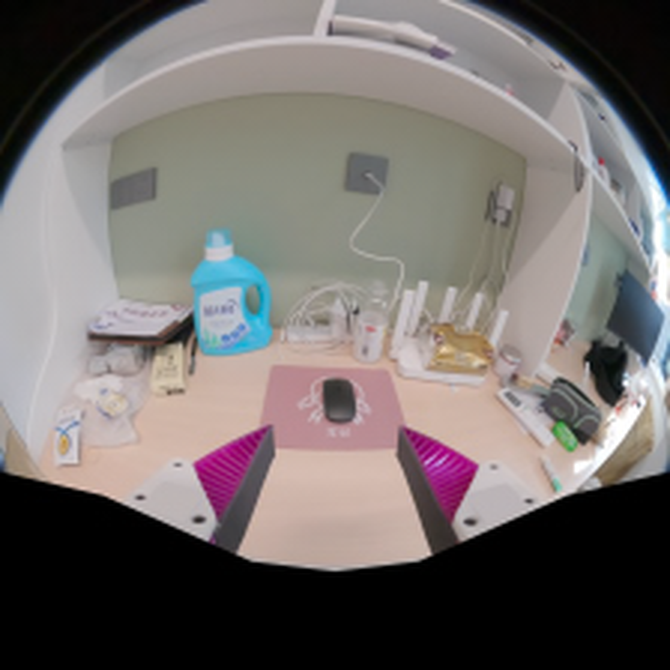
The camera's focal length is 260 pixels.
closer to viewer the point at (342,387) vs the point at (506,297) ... The point at (342,387).
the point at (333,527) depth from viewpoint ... 28.2 cm.
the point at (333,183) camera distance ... 51.1 cm.
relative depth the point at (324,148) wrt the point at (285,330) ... -17.8 cm.
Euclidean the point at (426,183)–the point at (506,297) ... 40.9 cm.
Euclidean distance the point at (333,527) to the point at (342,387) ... 26.9 cm.
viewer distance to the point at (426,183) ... 51.6 cm.
